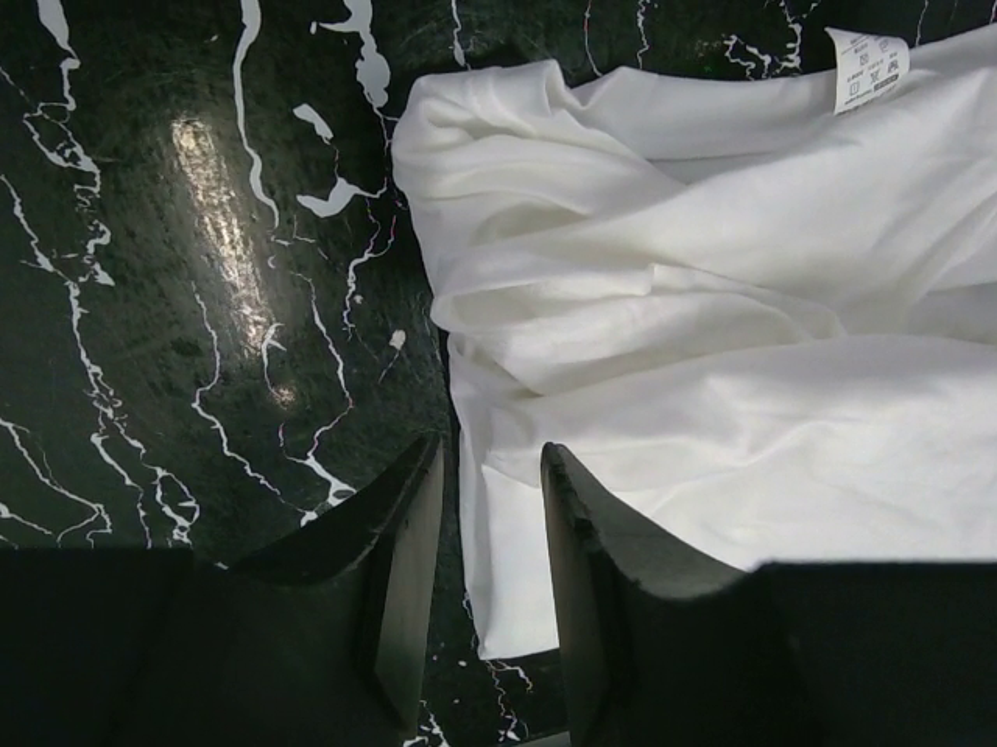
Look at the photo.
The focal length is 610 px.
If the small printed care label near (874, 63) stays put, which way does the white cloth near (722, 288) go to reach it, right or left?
Right.
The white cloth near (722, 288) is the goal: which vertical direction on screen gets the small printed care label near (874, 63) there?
Down.
